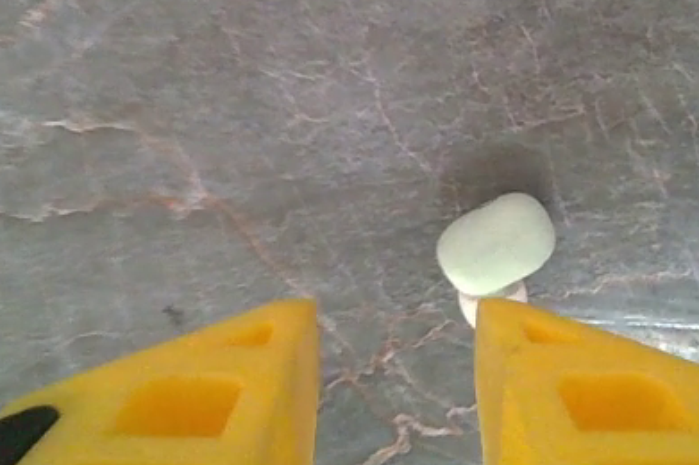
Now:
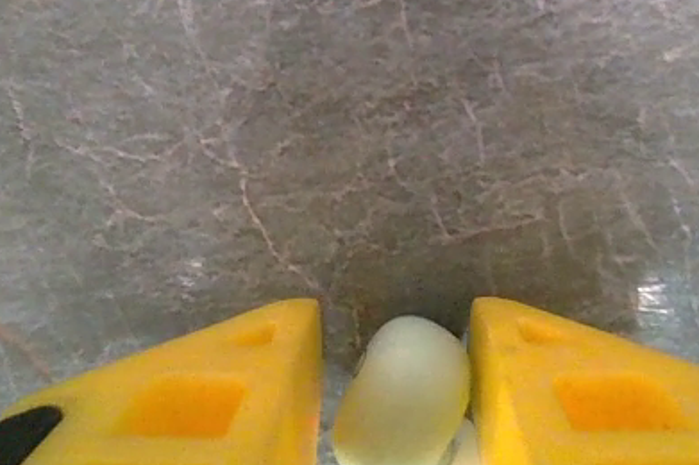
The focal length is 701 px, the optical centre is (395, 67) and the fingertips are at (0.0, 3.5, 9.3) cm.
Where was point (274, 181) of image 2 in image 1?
[397, 90]
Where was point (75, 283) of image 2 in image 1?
[268, 168]
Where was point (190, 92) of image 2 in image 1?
[342, 30]
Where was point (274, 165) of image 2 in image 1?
[397, 79]
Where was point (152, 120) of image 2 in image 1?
[318, 51]
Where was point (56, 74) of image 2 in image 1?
[259, 23]
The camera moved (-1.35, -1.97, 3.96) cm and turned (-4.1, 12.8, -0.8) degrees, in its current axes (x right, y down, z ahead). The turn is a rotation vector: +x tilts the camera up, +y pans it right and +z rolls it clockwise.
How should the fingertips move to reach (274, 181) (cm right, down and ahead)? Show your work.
In image 1: (397, 90)
Lens distortion: small
Corrected for the turn = (397, 90) rotated by (4.1, -12.8, 0.8) degrees = (238, 38)
Disparity in y = 38 - 181 = -143 px
Pixels from centre = 38 - 67 = -29 px
Depth = (focal length * move down - pixels from centre * move ahead) / disparity = (701 * (-1.97) - (-29) * 3.96) / (-143) = (-1380.97 - (-114.84)) / (-143) = -1266.13 / (-143) = 8.9 cm
Right of the camera = (x - centre x) * depth / focal length = (274 - 395) * 8.9 / 701 = -1.5 cm
Down from the camera = (y - centre y) * depth / focal length = (181 - 67) * 8.9 / 701 = 1.4 cm
From the fingertips = (right, down, depth) - fingertips = (-1.5, 1.4, 8.9) - (0.0, 3.5, 9.3) = (-1.5, -2.1, -0.4) cm
Between the fingers? no
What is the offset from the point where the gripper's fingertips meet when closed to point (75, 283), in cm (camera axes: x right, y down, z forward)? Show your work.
In image 1: (268, 168)
Lens distortion: small
Corrected for the turn = (268, 168) rotated by (4.1, -12.8, 0.8) degrees = (97, 119)
Disparity in y = 119 - 283 = -164 px
Pixels from centre = 119 - 67 = 52 px
Depth = (focal length * move down - pixels from centre * move ahead) / disparity = (701 * (-1.97) - 52 * 3.96) / (-164) = (-1380.97 - 205.92) / (-164) = -1586.89 / (-164) = 9.7 cm
Right of the camera = (x - centre x) * depth / focal length = (75 - 395) * 9.7 / 701 = -4.4 cm
Down from the camera = (y - centre y) * depth / focal length = (283 - 67) * 9.7 / 701 = 3.0 cm
From the fingertips = (right, down, depth) - fingertips = (-4.4, 3.0, 9.7) - (0.0, 3.5, 9.3) = (-4.4, -0.5, 0.4) cm
Between the fingers? maybe
